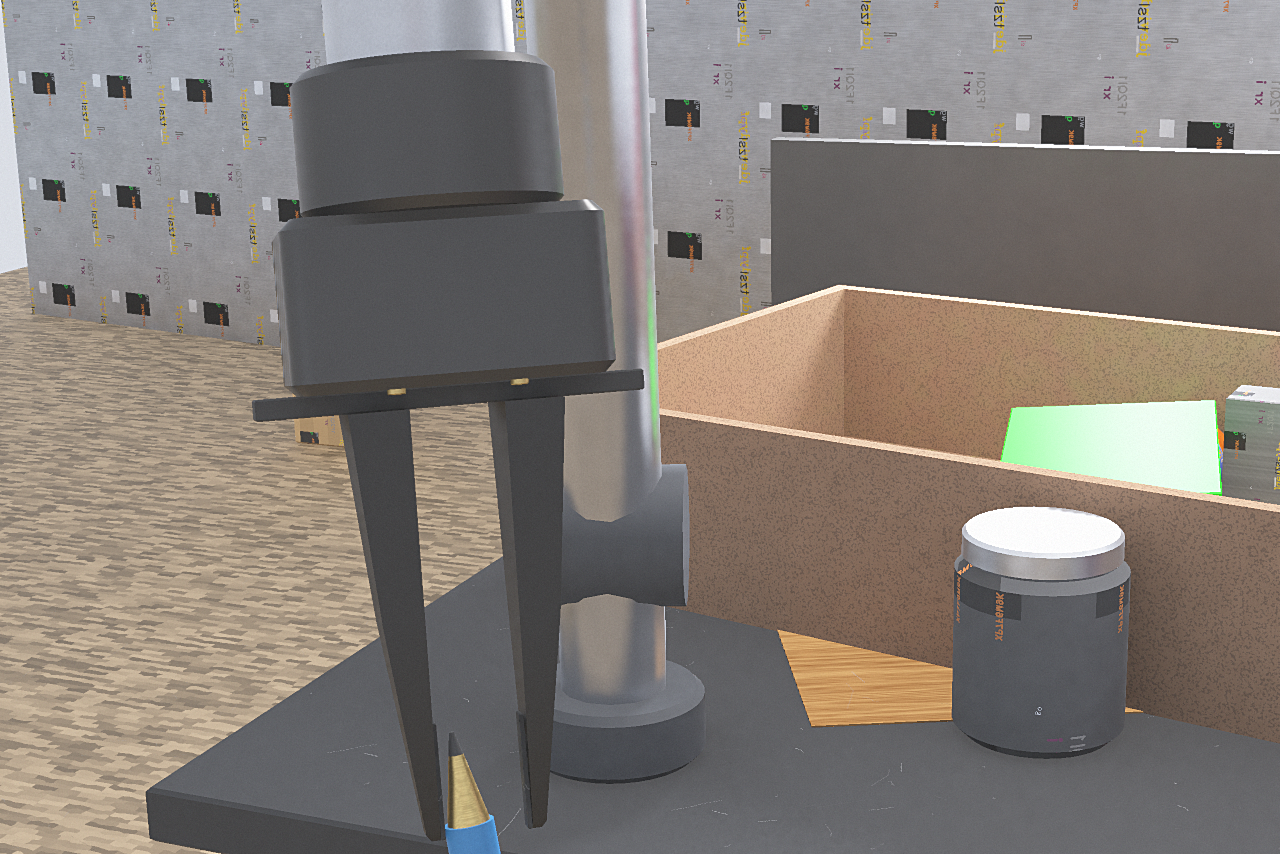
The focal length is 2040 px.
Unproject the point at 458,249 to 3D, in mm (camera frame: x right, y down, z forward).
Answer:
(-49, -48, 552)

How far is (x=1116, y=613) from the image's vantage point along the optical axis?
0.996 m

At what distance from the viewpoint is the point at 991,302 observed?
1505mm

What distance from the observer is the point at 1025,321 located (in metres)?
1.484

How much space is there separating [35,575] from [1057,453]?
281.6 cm

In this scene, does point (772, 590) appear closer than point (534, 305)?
No

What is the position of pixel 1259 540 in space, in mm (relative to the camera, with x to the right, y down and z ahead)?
(305, 56, 1005)

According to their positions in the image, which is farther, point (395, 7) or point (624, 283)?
point (624, 283)

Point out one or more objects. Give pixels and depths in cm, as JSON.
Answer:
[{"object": "jar", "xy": [1040, 632], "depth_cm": 98.6}]

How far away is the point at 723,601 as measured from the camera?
1.210 metres

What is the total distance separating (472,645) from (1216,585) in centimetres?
41.9

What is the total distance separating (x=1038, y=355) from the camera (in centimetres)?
148.4

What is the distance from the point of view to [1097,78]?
412.9cm

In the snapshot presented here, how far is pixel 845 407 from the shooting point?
159.2 centimetres

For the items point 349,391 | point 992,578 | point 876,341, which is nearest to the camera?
point 349,391

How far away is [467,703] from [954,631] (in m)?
0.264

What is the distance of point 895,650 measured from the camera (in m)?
1.146

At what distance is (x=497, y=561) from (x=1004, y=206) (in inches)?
24.34
